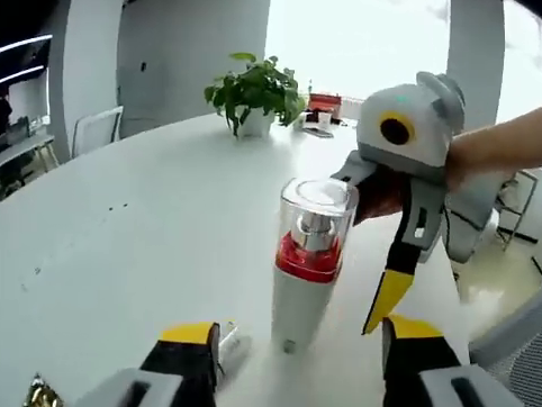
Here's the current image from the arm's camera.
how much farther the white table at pixel (x=109, y=270) is than the skincare bottle at pixel (x=306, y=270) - 140 millimetres
the potted plant at pixel (x=255, y=90) depth value - 760 millimetres
camera-to-spot at (x=277, y=308) distance - 155 millimetres
the spot at (x=372, y=72)-the spot at (x=394, y=98) closer to camera - the spot at (x=394, y=98)
distance from camera to the spot at (x=199, y=271) - 285 millimetres
the spot at (x=262, y=325) depth - 222 millimetres
the spot at (x=481, y=135) or the spot at (x=362, y=99) farther away - the spot at (x=362, y=99)
